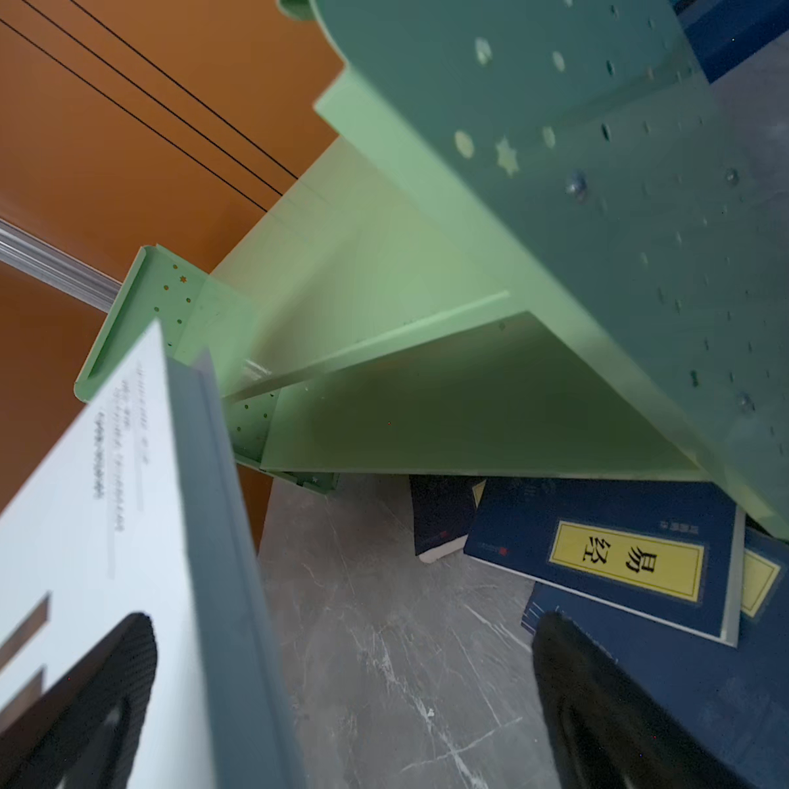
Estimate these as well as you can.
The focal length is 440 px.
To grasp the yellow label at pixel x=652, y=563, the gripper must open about 2.9 cm.
